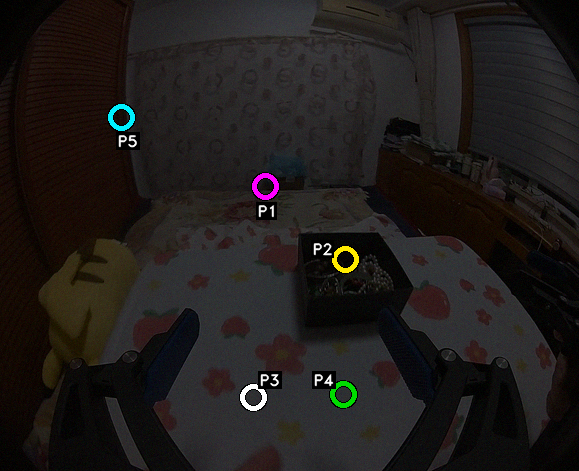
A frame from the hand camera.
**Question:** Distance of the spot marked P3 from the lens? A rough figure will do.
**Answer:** around 18cm

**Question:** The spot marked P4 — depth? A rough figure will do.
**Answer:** around 18cm

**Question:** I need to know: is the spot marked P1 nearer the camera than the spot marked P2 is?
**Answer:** nope

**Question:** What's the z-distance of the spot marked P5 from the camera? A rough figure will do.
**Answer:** around 77cm

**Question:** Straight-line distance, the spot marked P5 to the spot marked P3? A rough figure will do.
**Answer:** around 133cm

